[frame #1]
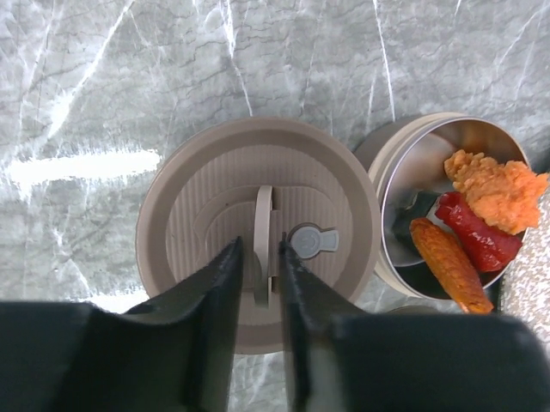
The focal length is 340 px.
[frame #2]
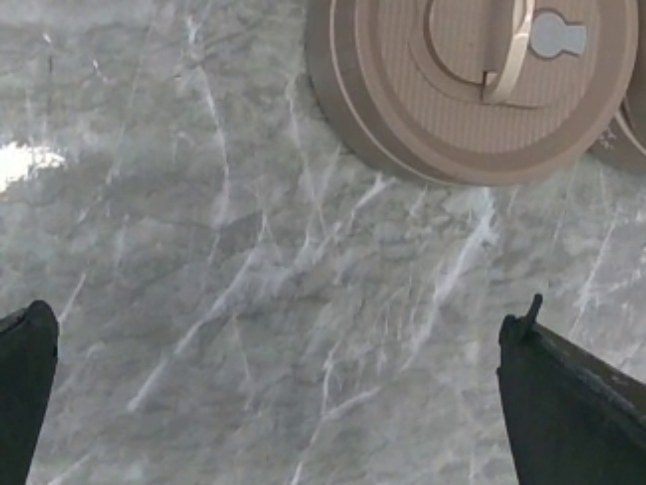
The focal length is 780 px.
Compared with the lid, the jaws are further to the left in the image.
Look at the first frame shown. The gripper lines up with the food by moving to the right.
